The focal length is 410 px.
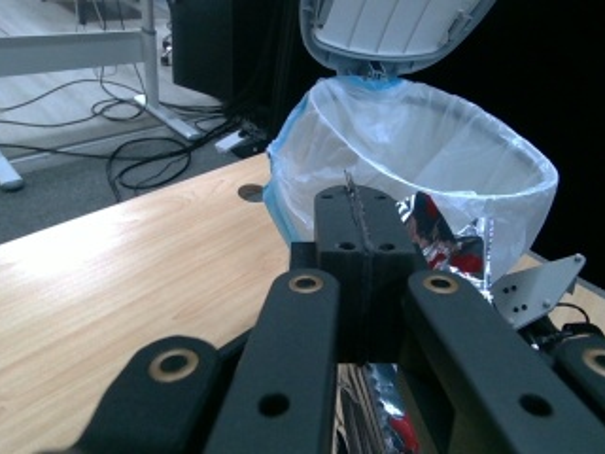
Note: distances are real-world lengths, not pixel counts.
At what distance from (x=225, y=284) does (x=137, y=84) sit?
217.6cm

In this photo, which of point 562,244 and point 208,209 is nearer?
point 208,209

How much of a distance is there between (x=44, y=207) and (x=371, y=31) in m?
1.423

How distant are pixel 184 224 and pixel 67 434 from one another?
28.3 cm

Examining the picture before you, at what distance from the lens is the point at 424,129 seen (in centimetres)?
43.1

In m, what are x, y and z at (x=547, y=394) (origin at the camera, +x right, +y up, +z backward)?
(0.031, -0.021, -0.050)

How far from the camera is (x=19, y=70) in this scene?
5.324 ft

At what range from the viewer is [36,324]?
1.340ft

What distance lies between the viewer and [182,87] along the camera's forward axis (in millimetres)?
2390

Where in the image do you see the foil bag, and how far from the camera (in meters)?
[443, 243], 0.157 meters

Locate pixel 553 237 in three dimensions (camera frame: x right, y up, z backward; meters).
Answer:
(0.883, -0.037, -1.395)

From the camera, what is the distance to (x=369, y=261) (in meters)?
0.088

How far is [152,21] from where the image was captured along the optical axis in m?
1.852

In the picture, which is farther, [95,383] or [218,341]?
[218,341]

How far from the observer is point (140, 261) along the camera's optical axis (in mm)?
494

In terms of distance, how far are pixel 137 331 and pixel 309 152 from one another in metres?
0.256

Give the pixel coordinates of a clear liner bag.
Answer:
[414, 150]

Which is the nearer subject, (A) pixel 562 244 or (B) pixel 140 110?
(A) pixel 562 244

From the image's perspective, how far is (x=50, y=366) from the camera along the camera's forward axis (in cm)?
37.8
